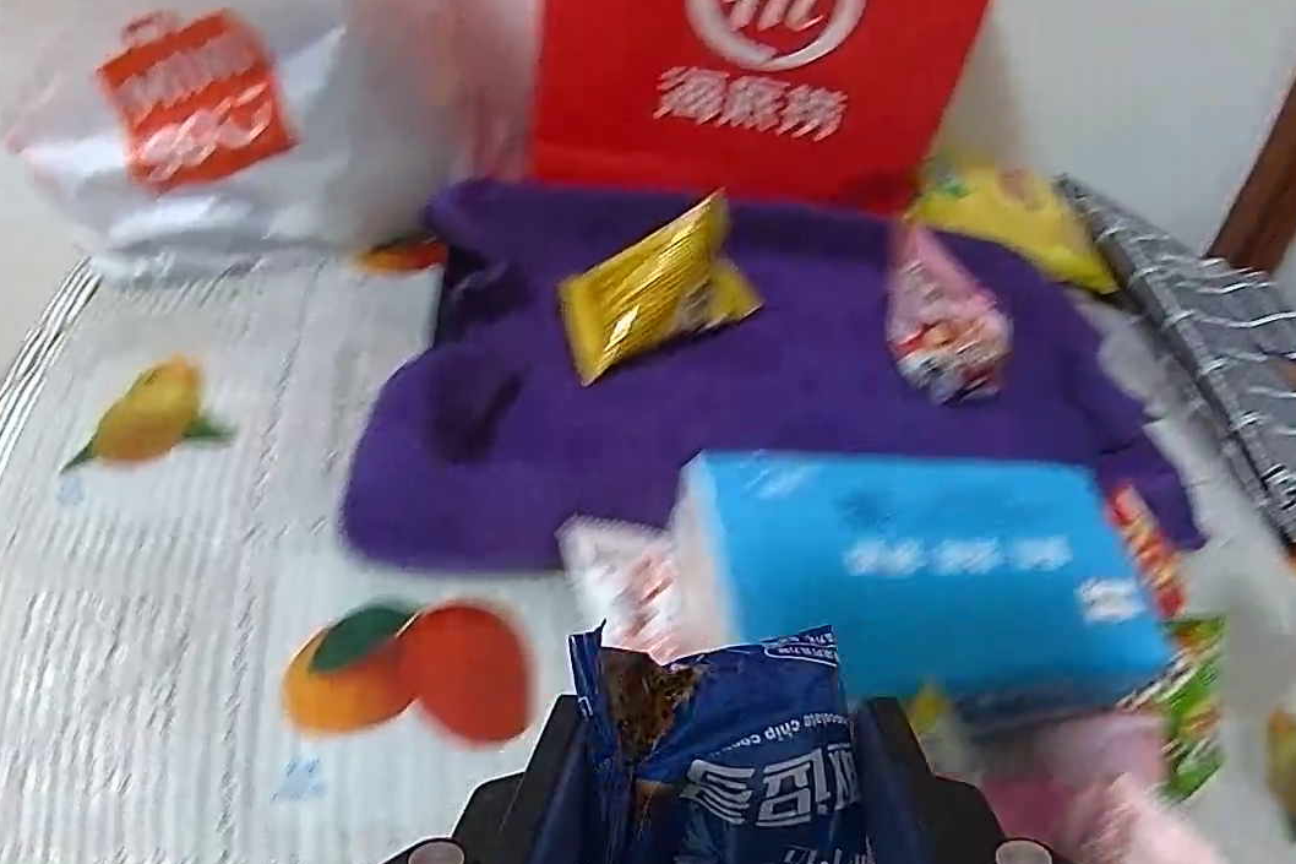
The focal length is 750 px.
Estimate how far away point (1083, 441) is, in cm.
34.8
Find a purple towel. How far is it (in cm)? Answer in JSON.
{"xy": [444, 484], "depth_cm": 22.3}
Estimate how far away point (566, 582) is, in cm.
25.2
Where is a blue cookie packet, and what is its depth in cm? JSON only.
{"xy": [723, 760], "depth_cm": 10.5}
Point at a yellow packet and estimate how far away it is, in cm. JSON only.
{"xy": [668, 284], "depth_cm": 30.7}
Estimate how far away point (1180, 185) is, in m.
0.57
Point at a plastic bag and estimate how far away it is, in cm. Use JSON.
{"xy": [219, 42], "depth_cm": 21.5}
